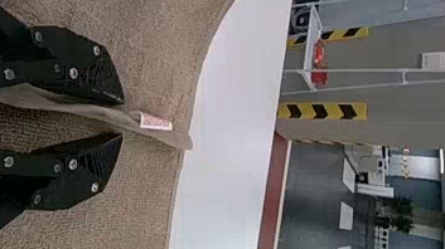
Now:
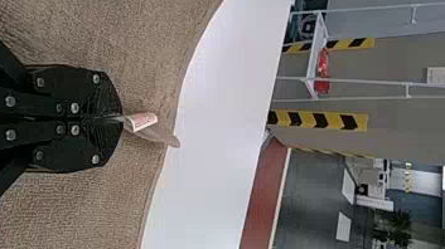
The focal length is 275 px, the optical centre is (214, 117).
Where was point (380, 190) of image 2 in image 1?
[379, 177]
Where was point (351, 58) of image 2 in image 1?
[346, 48]
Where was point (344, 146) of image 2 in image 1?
[345, 135]
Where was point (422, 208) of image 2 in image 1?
[422, 192]
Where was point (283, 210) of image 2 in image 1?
[286, 203]
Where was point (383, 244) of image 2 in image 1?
[386, 231]
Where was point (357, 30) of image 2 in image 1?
[351, 20]
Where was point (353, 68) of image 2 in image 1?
[349, 58]
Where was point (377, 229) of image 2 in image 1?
[379, 216]
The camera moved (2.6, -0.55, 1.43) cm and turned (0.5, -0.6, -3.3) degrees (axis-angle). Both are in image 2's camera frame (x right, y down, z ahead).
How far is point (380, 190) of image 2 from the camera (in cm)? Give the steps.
In image 1: (379, 177)
Lens distortion: small
Corrected for the turn = (379, 177) rotated by (-0.5, 0.6, 3.3) degrees = (379, 189)
Disparity in x = 379 - 380 = -1 px, too small to triangulate
Estimated depth: about 776.6 cm
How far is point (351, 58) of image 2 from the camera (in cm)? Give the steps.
In image 1: (346, 48)
Lens distortion: small
Corrected for the turn = (346, 48) rotated by (-0.5, 0.6, 3.3) degrees = (353, 58)
Disparity in x = 353 - 351 = 2 px, too small to triangulate
Estimated depth: about 200.7 cm
